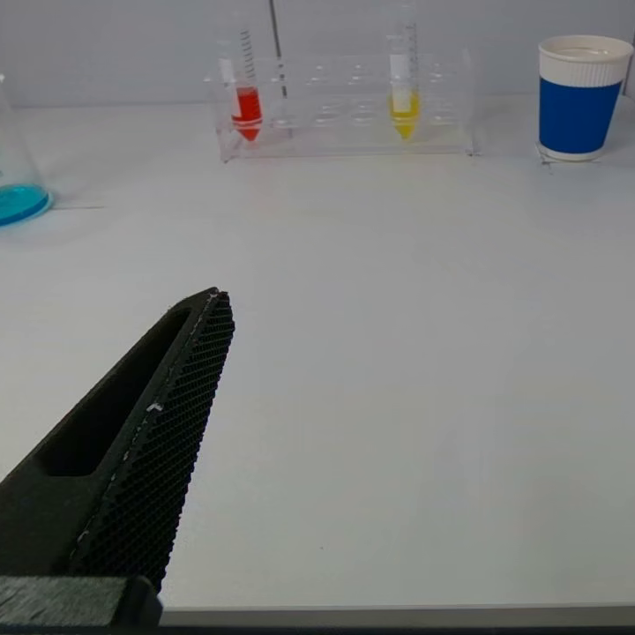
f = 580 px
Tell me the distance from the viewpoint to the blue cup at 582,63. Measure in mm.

455

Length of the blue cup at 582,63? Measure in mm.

109

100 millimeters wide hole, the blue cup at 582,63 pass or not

Yes

